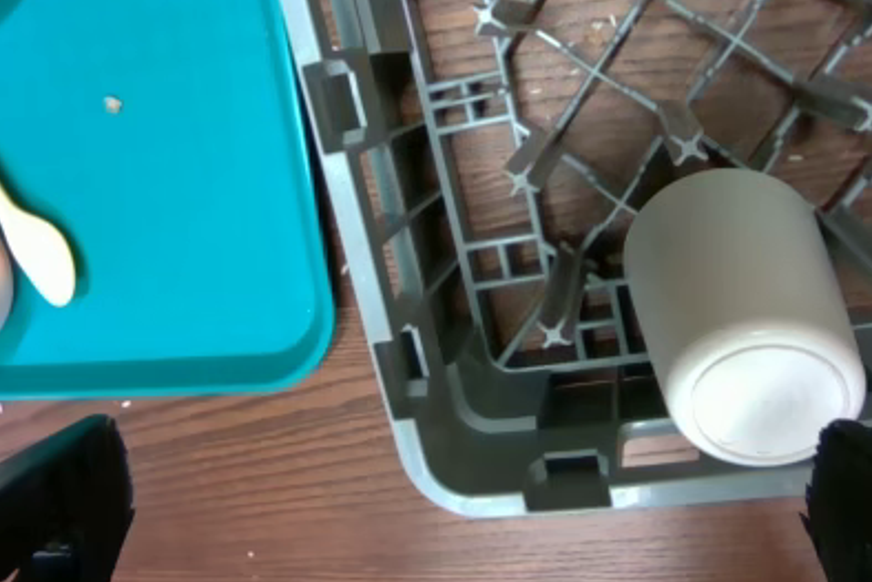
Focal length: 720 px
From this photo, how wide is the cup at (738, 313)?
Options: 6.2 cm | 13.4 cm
6.2 cm
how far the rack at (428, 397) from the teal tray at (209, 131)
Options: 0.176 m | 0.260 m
0.176 m
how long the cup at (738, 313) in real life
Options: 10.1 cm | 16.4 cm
10.1 cm
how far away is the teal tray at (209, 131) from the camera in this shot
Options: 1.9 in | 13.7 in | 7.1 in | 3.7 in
13.7 in
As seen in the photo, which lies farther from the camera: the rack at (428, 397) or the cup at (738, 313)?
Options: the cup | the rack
the rack
